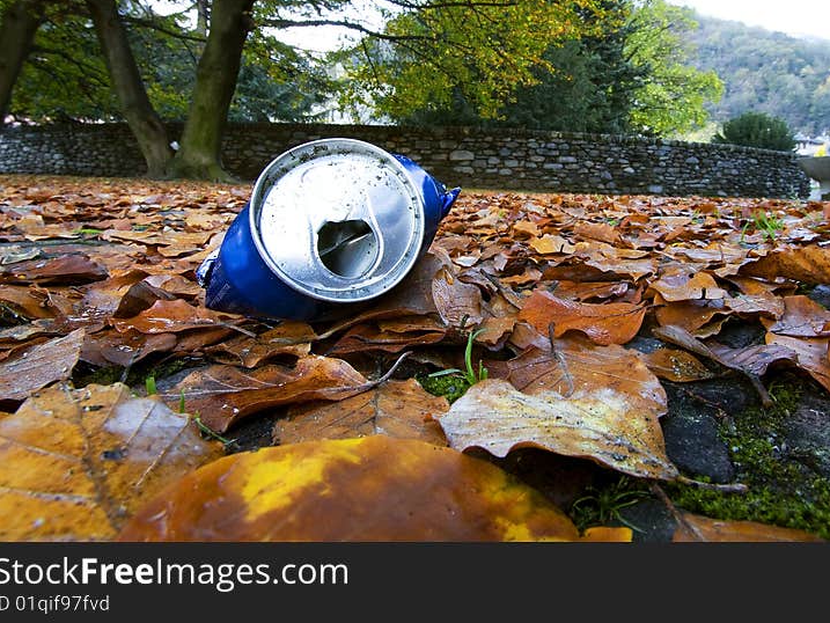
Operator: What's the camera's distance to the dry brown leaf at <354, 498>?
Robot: Roughly 106 mm from the viewpoint.
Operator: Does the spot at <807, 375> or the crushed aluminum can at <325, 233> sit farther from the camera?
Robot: The crushed aluminum can at <325, 233>, it's more distant.
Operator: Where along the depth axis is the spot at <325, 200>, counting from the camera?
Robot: Depth: 201 mm.
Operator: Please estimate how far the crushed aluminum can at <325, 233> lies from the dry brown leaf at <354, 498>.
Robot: roughly 113 mm
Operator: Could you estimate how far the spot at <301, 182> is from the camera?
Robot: That's 204 mm.
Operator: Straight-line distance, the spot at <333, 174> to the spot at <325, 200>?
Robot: roughly 11 mm
